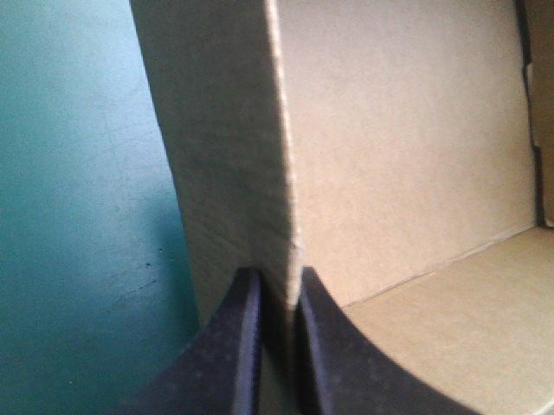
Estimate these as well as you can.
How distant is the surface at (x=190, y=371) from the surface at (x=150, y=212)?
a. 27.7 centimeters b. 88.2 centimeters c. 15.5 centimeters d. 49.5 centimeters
a
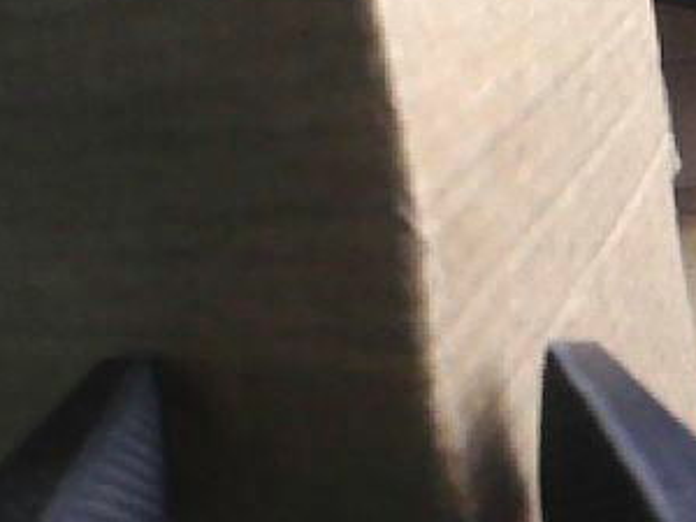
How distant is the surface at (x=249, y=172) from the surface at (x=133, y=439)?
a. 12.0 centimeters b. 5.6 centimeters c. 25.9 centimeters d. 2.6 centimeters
d
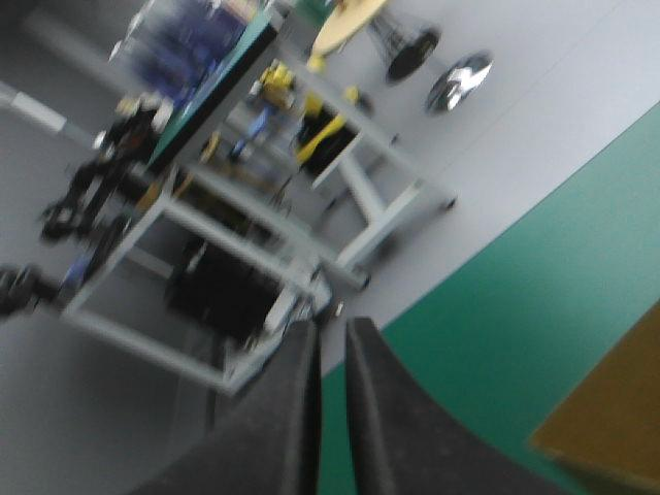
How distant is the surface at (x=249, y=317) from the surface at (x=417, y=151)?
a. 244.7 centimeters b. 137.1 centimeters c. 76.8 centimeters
b
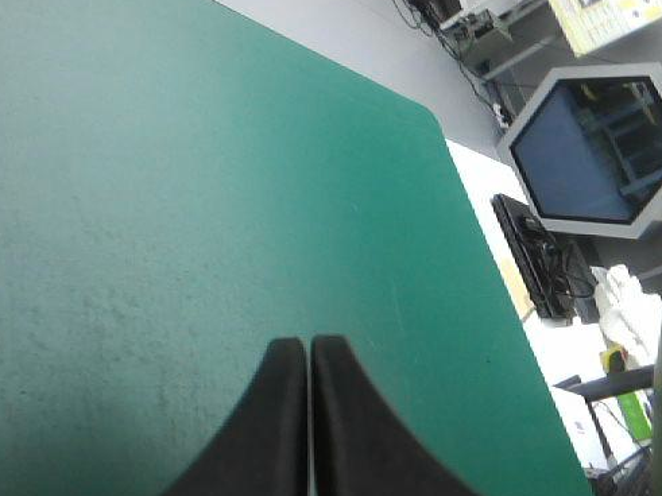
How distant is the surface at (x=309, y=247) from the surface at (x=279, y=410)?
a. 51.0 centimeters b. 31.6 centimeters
a
